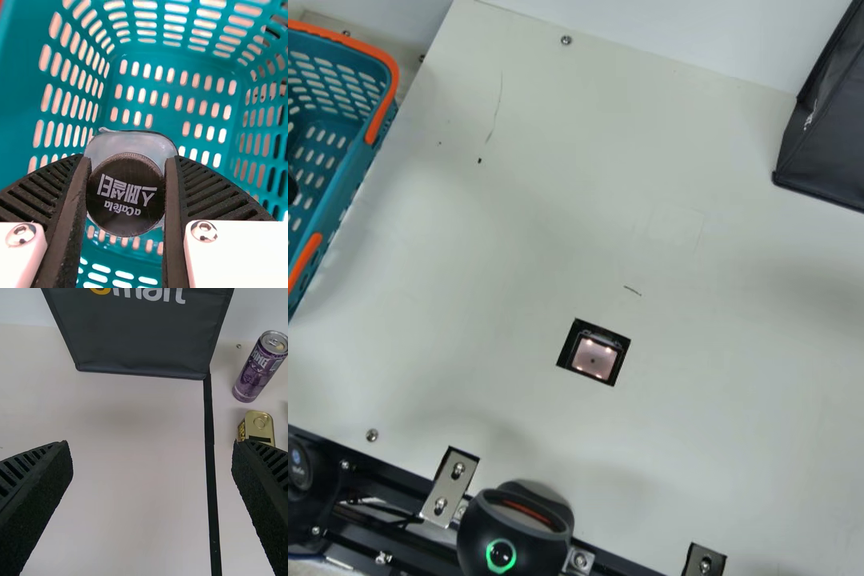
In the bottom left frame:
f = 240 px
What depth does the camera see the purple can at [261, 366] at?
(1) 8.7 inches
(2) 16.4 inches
2

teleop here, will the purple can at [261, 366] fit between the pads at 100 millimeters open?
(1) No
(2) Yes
2

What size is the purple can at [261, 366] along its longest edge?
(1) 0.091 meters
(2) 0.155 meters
2

